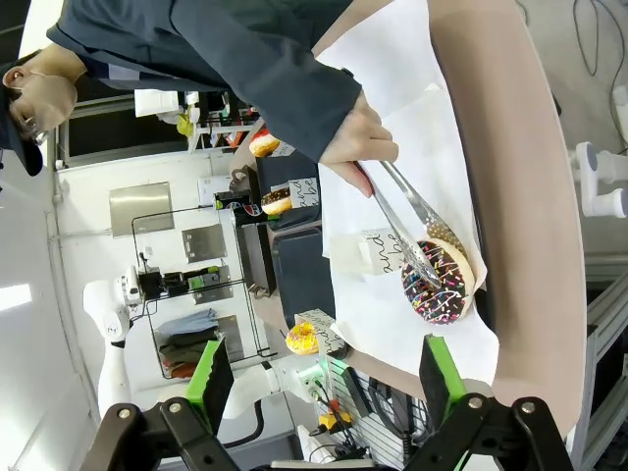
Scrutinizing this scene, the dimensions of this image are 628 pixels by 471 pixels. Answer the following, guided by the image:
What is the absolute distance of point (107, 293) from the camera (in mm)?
848

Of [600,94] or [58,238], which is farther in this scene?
[58,238]

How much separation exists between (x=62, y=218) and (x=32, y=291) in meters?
1.123

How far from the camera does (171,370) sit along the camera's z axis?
13.157 feet

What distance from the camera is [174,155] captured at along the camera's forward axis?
4.225m

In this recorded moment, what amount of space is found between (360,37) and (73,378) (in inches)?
177.22

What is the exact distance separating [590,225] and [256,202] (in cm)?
112.1

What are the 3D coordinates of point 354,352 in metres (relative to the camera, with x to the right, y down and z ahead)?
(0.073, 0.202, 0.627)

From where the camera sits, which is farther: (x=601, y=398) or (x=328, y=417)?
(x=328, y=417)

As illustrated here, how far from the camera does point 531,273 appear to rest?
28.5 centimetres

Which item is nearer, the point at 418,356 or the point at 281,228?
the point at 418,356

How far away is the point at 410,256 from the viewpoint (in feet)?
1.234

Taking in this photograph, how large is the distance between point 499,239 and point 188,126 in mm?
3287

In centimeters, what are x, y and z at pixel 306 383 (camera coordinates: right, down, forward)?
(-2.7, 47.3, 113.2)

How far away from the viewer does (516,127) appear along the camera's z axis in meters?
0.274

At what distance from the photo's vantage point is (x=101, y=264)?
384.7cm

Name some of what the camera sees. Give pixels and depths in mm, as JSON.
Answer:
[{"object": "chocolate-sprinkle donut", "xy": [444, 300], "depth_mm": 342}]

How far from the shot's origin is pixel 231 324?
459.0cm
